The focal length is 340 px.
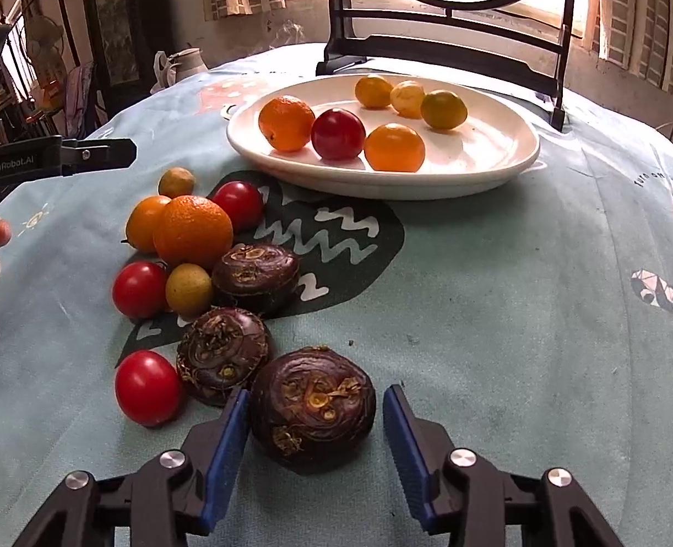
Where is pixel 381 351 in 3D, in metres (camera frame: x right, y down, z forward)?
(0.020, 0.033, 0.142)

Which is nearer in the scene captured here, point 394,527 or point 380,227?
point 394,527

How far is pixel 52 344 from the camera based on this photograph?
0.484 feet

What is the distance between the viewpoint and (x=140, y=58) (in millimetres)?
1134

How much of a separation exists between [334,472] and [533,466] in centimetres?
7.7

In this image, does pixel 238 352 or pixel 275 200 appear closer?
pixel 238 352

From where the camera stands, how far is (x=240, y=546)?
86 millimetres

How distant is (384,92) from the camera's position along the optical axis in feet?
1.02

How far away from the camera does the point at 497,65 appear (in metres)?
0.39

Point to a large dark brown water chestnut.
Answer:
[312, 409]

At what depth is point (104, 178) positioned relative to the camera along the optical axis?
0.28 metres

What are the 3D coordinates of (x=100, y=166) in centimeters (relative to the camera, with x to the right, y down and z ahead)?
(-13.0, -6.4, 14.9)

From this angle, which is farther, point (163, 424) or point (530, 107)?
point (530, 107)

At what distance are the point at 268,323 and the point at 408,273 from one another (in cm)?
7.3

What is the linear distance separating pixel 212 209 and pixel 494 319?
0.15 metres

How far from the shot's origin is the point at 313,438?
9.8 centimetres

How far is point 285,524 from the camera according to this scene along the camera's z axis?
0.305ft

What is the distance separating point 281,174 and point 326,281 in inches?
3.03

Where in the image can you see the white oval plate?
[489,164]
